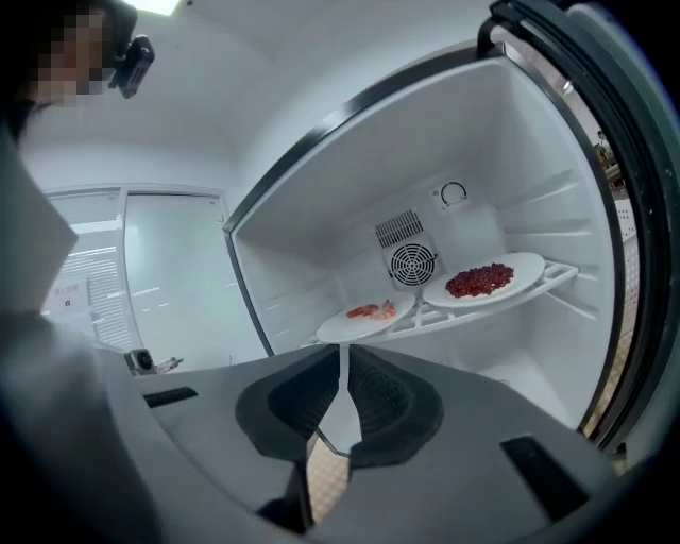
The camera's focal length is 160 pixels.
In three-dimensional space, how far apart are the point at (407, 257) and the point at (414, 316)? -> 128 millimeters
Which is the far one, the point at (319, 214) or the point at (407, 257)? -> the point at (407, 257)
How do the point at (406, 225) and the point at (470, 153) compare, which is closer to the camera? -> the point at (470, 153)
The point at (414, 316) or the point at (401, 259), farther from camera? -> the point at (401, 259)
Please compute the straight-line distance between the point at (319, 214) and the point at (401, 259). -> 172 millimeters
